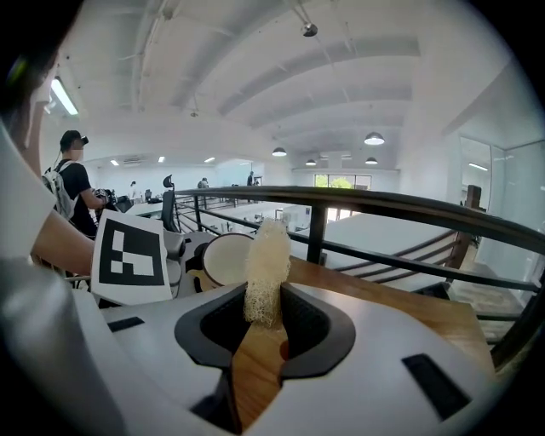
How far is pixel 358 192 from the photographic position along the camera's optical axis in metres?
0.389

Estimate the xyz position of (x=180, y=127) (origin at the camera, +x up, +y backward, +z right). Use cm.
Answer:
(254.0, -271.4, -245.9)

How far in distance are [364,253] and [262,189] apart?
0.548 meters

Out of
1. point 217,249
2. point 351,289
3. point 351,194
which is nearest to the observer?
point 217,249

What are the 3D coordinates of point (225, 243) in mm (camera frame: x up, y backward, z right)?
(-33, -169, -60)

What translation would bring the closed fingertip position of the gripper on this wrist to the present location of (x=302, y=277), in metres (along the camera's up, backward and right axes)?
(-0.145, -0.299, 0.119)

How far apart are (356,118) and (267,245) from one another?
15.451 feet

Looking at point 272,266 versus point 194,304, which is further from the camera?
point 272,266

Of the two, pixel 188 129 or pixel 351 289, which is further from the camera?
pixel 188 129

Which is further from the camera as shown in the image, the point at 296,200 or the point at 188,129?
the point at 188,129

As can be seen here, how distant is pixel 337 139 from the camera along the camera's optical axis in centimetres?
388.9

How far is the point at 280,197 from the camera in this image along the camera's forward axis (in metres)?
0.603

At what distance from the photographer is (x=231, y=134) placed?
3.621 m

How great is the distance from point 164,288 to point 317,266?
47.3 centimetres

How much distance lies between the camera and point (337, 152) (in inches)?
176.74

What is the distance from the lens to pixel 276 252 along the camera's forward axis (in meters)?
0.104

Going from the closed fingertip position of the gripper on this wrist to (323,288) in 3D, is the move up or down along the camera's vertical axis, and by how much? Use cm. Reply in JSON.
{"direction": "down", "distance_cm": 15.9}

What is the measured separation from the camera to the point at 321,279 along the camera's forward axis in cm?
38.4

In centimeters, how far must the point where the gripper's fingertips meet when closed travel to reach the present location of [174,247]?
9.3

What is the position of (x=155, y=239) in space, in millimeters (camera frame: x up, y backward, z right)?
(-20, -97, -108)

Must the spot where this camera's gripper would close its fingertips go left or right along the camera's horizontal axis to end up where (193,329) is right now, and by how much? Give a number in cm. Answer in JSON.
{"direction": "left", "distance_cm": 2.7}

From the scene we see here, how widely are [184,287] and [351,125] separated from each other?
4.973m

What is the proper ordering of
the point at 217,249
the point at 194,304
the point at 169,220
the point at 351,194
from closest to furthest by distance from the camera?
the point at 194,304 → the point at 217,249 → the point at 351,194 → the point at 169,220

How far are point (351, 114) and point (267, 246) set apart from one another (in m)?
4.600

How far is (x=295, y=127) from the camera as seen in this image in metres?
3.813

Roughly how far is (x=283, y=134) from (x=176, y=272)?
17.076ft

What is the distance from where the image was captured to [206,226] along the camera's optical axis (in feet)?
4.313
